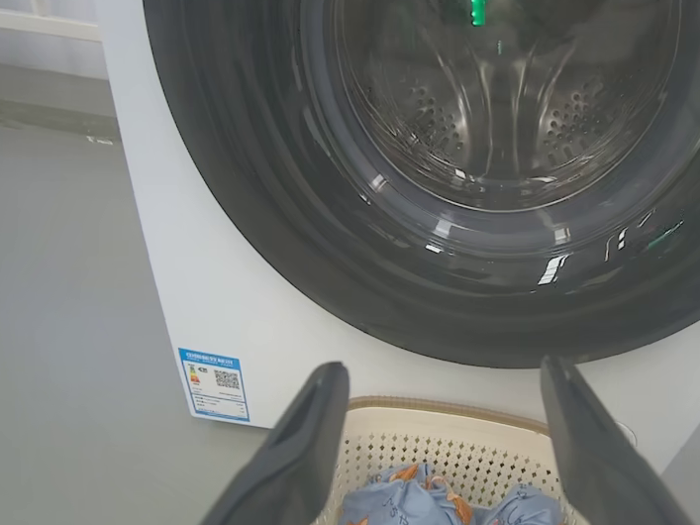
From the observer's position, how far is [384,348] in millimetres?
492

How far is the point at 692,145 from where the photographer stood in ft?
1.04

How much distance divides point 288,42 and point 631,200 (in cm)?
28.5

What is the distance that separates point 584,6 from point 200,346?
1.535ft

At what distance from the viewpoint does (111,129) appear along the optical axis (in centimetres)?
128.0

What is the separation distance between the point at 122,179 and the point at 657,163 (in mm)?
1079

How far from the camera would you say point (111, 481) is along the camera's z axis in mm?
568

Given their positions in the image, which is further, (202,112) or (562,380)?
(202,112)

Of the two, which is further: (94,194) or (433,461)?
(94,194)

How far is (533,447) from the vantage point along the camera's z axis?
1.567 feet

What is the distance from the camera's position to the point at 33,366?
2.313ft

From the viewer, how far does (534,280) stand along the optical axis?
1.273 ft

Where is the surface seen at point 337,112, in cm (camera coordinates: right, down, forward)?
(-0.8, -11.5, 39.5)

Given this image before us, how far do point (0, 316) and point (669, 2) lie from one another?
0.89 m

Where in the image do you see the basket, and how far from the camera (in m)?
(439, 414), 0.497 m

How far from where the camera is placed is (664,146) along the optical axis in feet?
1.12

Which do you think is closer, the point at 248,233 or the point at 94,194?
the point at 248,233

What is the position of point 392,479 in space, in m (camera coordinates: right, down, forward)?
(0.044, 0.228, 0.507)
